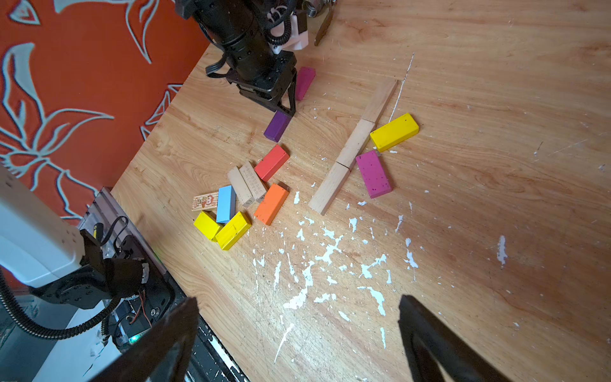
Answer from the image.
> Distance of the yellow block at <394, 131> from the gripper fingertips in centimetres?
28.3 cm.
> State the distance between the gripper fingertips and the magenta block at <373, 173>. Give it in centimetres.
About 23.8 cm.
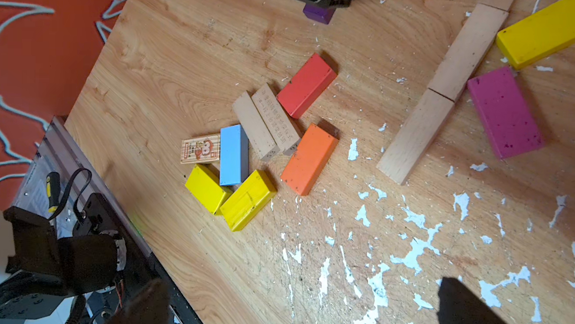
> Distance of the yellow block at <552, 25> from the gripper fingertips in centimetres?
24.9 cm.
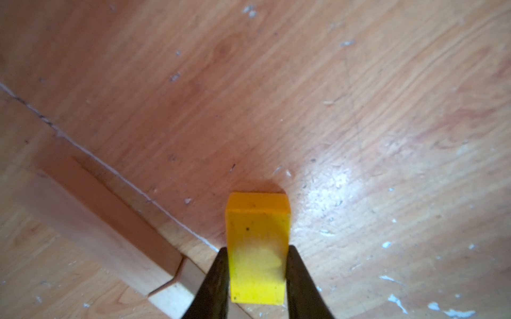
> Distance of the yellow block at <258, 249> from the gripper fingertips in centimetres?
1.4 cm.
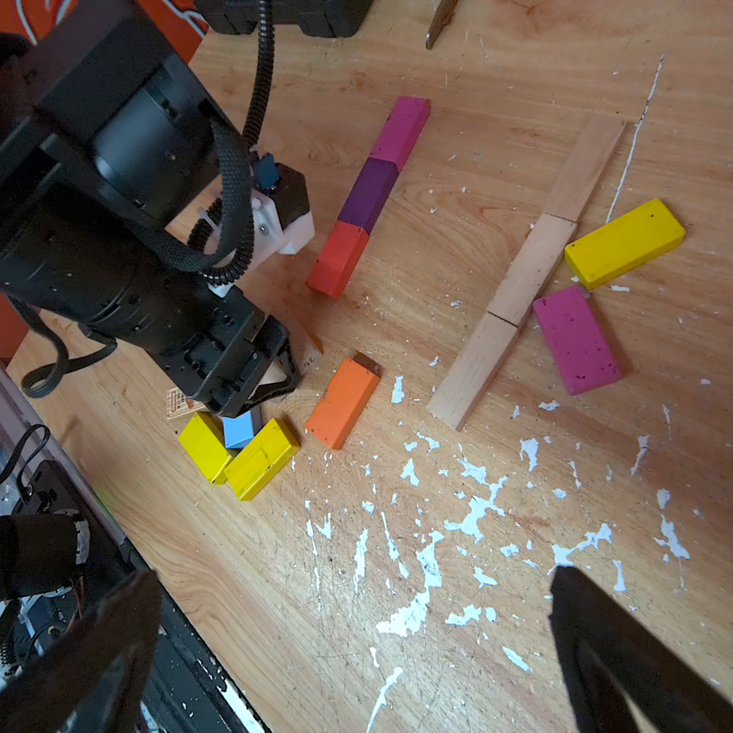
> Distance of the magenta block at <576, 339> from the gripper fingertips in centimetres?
21.9 cm.
